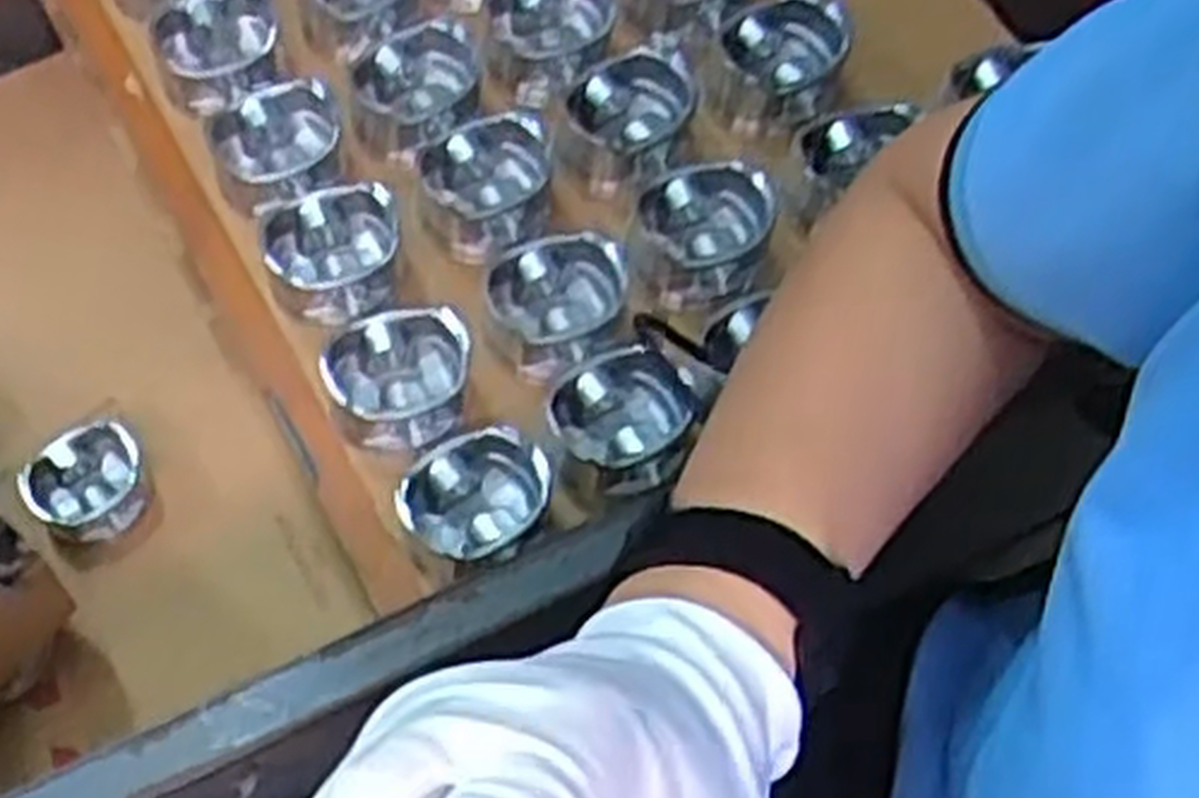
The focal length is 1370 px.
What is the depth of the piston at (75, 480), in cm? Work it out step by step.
Endpoints: (32, 516), (137, 437)
Real span ~ 8.7 cm
Span in pixels = sqrt((137 - 32)**2 + (516 - 437)**2) = 131 px
Distance = focal length * real span / span in pixels = 1370 * 8.7 / 131 = 91.0 cm
